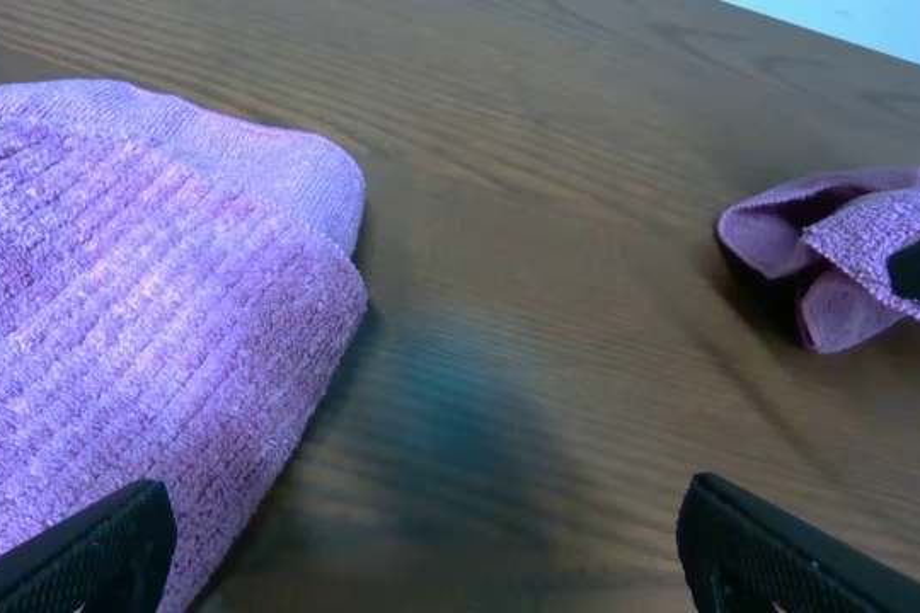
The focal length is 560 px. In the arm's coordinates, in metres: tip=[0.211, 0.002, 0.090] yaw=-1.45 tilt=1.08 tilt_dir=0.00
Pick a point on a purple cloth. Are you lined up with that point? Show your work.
Purple cloth: pixel (818, 229)
Spot straight below the gripper: (338, 590)
Offset right in the image ≈ 0.165 m
Offset up in the image ≈ 0.121 m
Image right, in the arm's axes = (cos(yaw), sin(yaw)) = (cos(-1.45), sin(-1.45)) = (0.121, -0.993)
Image up, in the arm's axes = (-sin(yaw), cos(yaw)) = (0.993, 0.121)
Move = offset right * image right + offset up * image up = 0.165 * (0.121, -0.993) + 0.121 * (0.993, 0.121) = (0.140, -0.149) m
Target = tip + move = (0.211, 0.002) + (0.140, -0.149) = (0.351, -0.147) m
Length of the move = sqrt(0.140^2 + (-0.149)^2) = 0.204 m
Lined up (within 0.02 m)? 0.204 >= 0.02, so no
